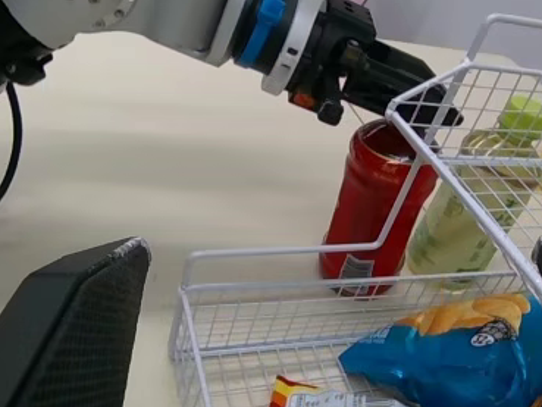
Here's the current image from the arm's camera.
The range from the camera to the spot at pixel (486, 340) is 9.9 inches.
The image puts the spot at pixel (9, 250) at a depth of 14.7 inches.
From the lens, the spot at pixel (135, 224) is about 16.3 inches away.
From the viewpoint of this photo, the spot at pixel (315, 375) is 13.6 inches away.
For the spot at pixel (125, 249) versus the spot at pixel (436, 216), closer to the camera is the spot at pixel (125, 249).
